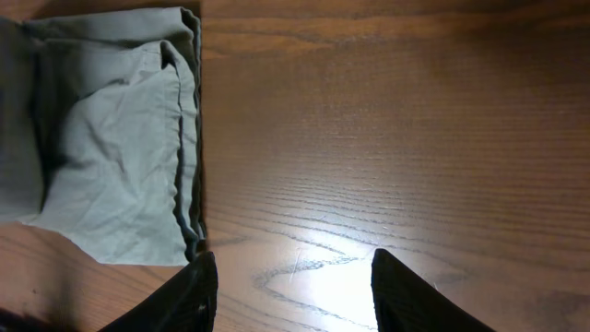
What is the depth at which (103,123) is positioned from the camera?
0.360 meters

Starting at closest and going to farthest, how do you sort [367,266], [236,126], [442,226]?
[442,226] < [367,266] < [236,126]

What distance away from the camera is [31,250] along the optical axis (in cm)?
45.3

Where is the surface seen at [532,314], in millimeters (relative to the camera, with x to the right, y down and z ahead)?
(177, 111, 219)

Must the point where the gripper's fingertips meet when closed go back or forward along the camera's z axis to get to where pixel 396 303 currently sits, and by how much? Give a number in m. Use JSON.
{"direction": "back", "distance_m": 0.020}

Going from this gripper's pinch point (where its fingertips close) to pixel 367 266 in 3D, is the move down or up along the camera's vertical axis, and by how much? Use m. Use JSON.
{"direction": "down", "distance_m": 0.055}

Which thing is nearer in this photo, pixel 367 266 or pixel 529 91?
pixel 529 91

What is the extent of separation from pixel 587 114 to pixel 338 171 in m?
0.171

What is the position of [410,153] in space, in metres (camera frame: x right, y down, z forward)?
(0.094, -0.009, 0.237)

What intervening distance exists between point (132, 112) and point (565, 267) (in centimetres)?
42.0

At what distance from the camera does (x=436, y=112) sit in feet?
0.743

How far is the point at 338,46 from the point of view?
24.8 cm

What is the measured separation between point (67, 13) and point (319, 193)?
37.6 cm

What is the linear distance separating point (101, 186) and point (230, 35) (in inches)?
9.82

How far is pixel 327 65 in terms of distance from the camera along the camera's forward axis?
0.253 metres

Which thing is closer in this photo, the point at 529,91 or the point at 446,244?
the point at 529,91

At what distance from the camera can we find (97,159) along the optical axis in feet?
1.209

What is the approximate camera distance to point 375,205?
0.827 ft

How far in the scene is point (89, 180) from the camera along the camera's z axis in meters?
0.376

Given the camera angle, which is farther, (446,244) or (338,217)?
(338,217)

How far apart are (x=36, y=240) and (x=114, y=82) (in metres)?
0.293

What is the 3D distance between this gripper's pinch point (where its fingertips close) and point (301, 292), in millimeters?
213

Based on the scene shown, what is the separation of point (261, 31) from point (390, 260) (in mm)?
245

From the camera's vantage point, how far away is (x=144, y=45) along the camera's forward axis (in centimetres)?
31.8

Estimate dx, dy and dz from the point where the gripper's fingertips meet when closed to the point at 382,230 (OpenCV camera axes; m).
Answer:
(0.076, 0.021, 0.158)

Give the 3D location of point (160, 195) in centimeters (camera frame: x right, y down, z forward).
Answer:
(-14.8, 3.4, 33.7)

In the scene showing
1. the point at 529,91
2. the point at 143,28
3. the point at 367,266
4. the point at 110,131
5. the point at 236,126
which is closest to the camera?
the point at 529,91
